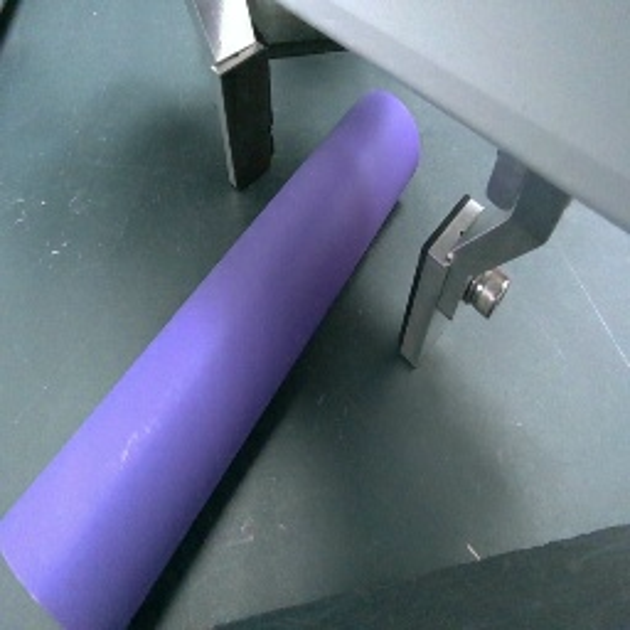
Between the surface at (257,348) and the surface at (296,28), what's closest to the camera?
a. the surface at (296,28) b. the surface at (257,348)
b
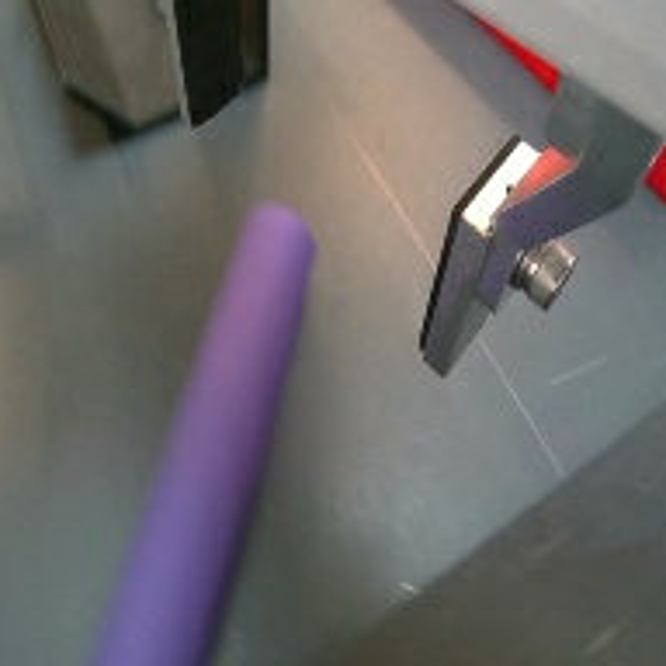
Between the surface at (60,313) and the surface at (192,150), what's closest to the camera?
a. the surface at (60,313) b. the surface at (192,150)
a
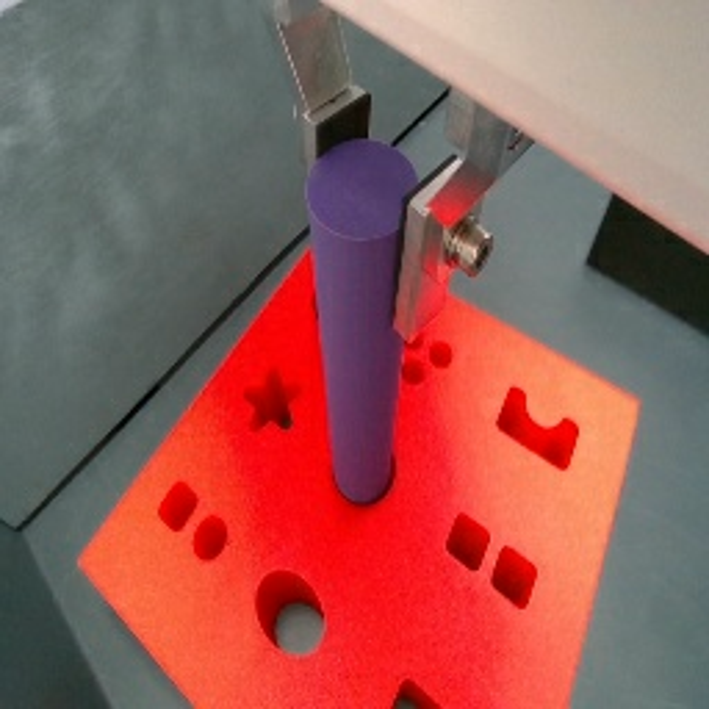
Between the surface at (281,455) and the surface at (558,643), what's closest to the camera?
a. the surface at (558,643) b. the surface at (281,455)
a
